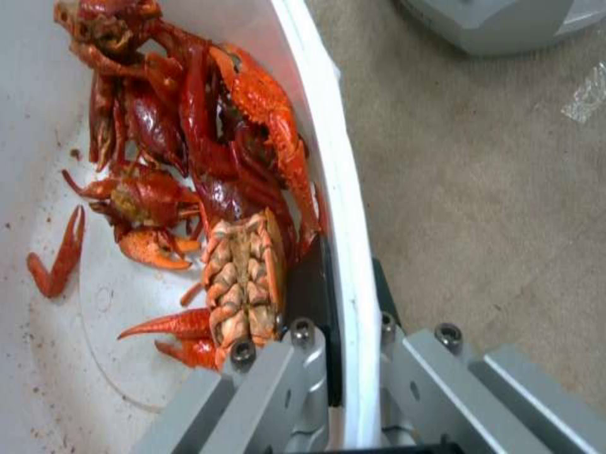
Tell me how far into the scene pixel [577, 113] sits, measured from the camera. In metres, please.
0.590 m
Any idea how far pixel [445, 174] is from pixel [505, 171]? In metres, please.
0.113 m
Which of pixel [505, 171] and pixel [262, 99] is at the front, depth-wise?
Pixel [262, 99]
Can you tell how far pixel [391, 212] is from the camera? In metres, please.
0.699 m
